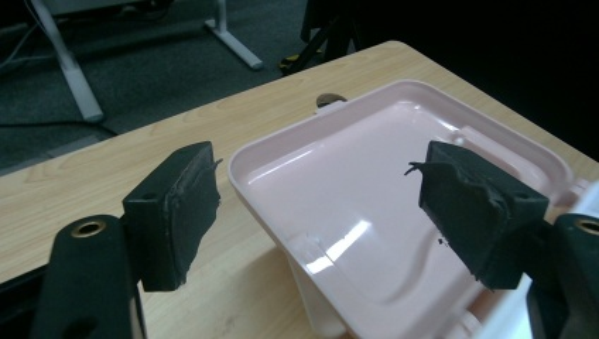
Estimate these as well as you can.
depth of point (397, 139):
27 centimeters.
point (37, 228) distance from lens:
27 centimeters.
point (423, 235) vs point (154, 92) nearer:
Point (423, 235).
